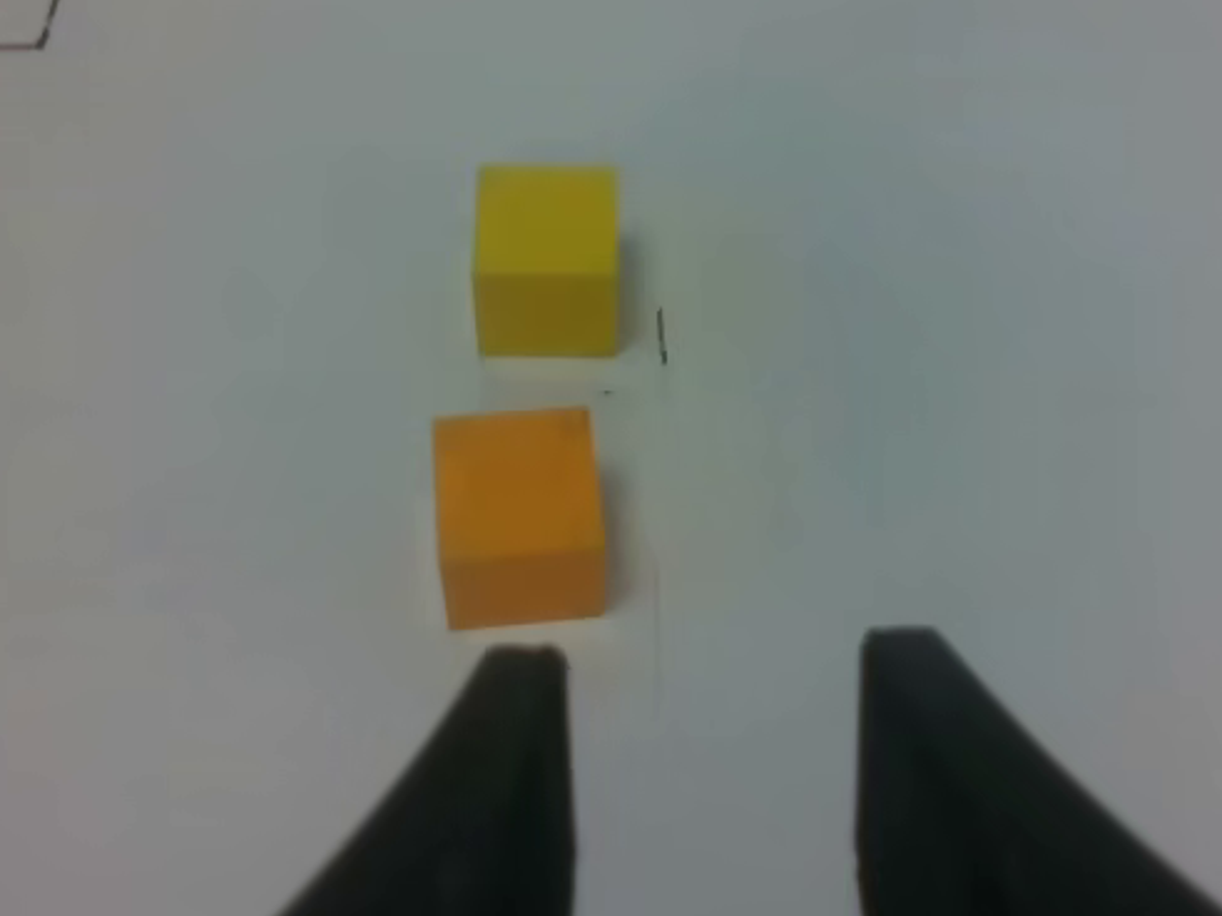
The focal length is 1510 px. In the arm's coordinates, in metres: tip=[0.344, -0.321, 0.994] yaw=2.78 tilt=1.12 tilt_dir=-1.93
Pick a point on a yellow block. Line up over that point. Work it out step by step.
Yellow block: pixel (548, 257)
Going straight down, the gripper lands: below the picture
Error right in the picture ≈ -0.022 m
Error up in the picture ≈ 0.222 m
Picture right, in the arm's axes = (cos(yaw), sin(yaw)) = (cos(2.78), sin(2.78)) = (-0.935, 0.354)
Picture up, in the arm's axes = (-sin(yaw), cos(yaw)) = (-0.354, -0.935)
Move = error right · picture right + error up · picture up = -0.022 · (-0.935, 0.354) + 0.222 · (-0.354, -0.935) = (-0.058, -0.215) m
Target = tip + move = (0.344, -0.321) + (-0.058, -0.215) = (0.286, -0.536) m
Distance to move = √((-0.058)² + (-0.215)²) = 0.223 m
Already lined up (within 0.02 m)? 0.223 ≥ 0.02, so no
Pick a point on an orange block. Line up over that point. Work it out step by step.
Orange block: pixel (516, 514)
Going straight down, the gripper lands: below the picture
Error right in the picture ≈ -0.027 m
Error up in the picture ≈ 0.149 m
Picture right, in the arm's axes = (cos(yaw), sin(yaw)) = (cos(2.78), sin(2.78)) = (-0.935, 0.354)
Picture up, in the arm's axes = (-sin(yaw), cos(yaw)) = (-0.354, -0.935)
Move = error right · picture right + error up · picture up = -0.027 · (-0.935, 0.354) + 0.149 · (-0.354, -0.935) = (-0.028, -0.149) m
Target = tip + move = (0.344, -0.321) + (-0.028, -0.149) = (0.316, -0.470) m
Distance to move = √((-0.028)² + (-0.149)²) = 0.152 m
Already lined up (within 0.02 m)? 0.152 ≥ 0.02, so no
